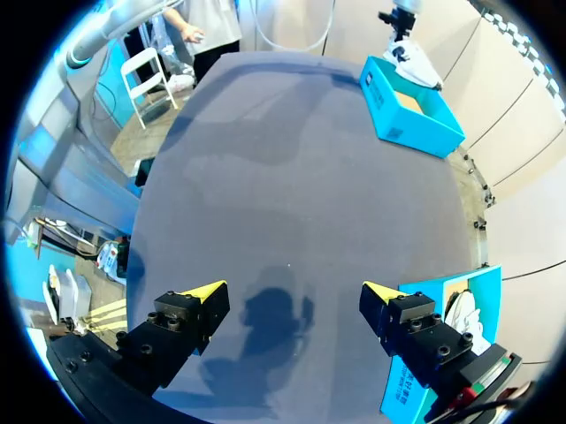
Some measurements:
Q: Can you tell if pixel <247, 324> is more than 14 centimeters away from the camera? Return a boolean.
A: true
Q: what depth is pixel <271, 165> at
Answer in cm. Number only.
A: 41.7
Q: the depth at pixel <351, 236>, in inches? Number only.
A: 15.0
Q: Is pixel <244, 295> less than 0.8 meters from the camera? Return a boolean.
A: true
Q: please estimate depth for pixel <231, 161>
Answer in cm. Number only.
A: 41.4
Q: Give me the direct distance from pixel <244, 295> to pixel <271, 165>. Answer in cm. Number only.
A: 28.8
